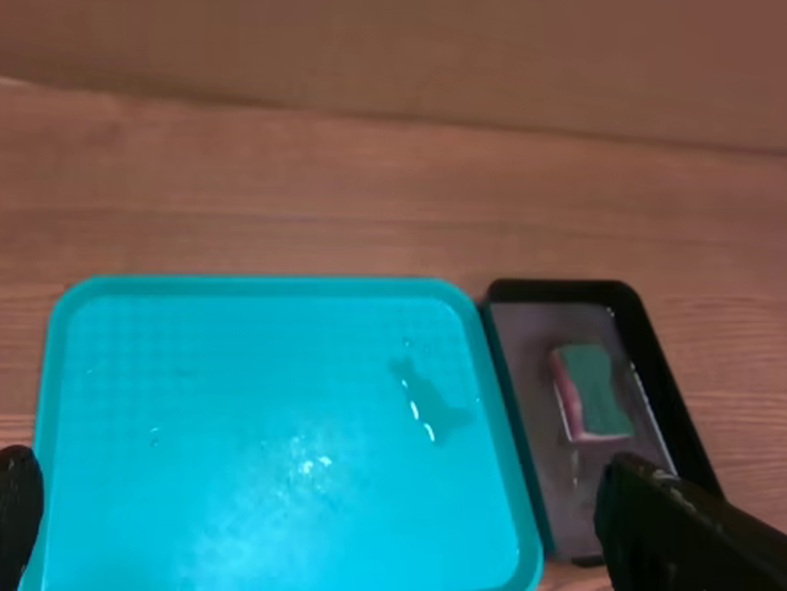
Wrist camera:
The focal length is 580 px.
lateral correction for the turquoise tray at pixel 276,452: left
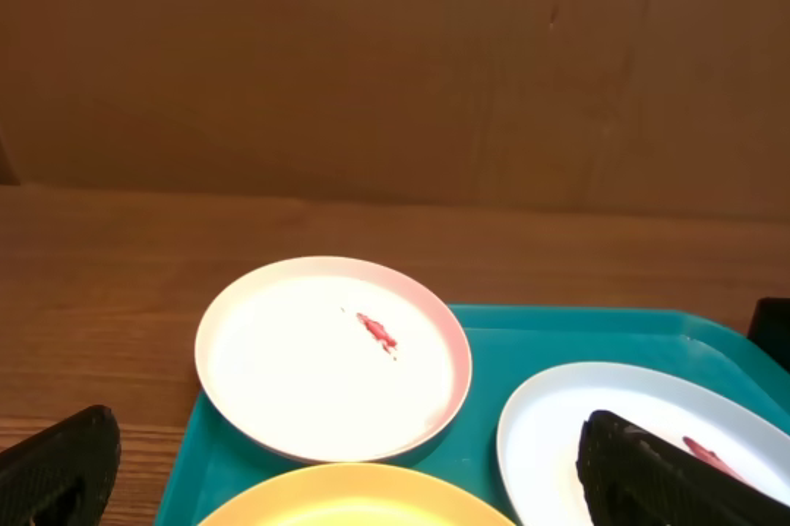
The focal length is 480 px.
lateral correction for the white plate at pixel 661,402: right
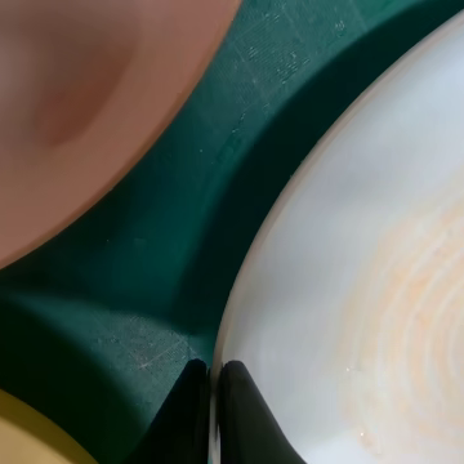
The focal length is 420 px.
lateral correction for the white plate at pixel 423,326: right
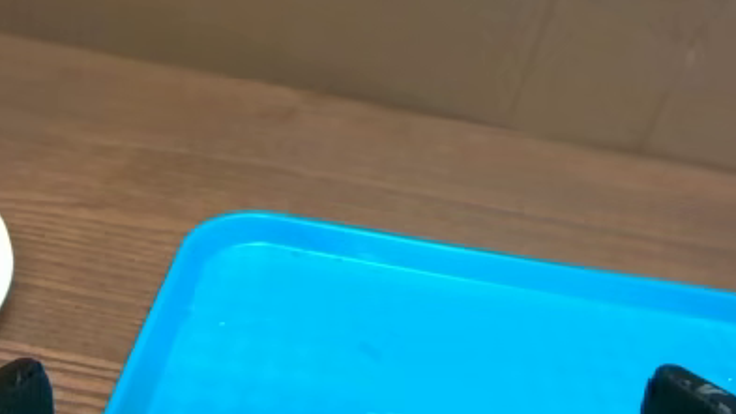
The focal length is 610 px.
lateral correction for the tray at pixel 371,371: right
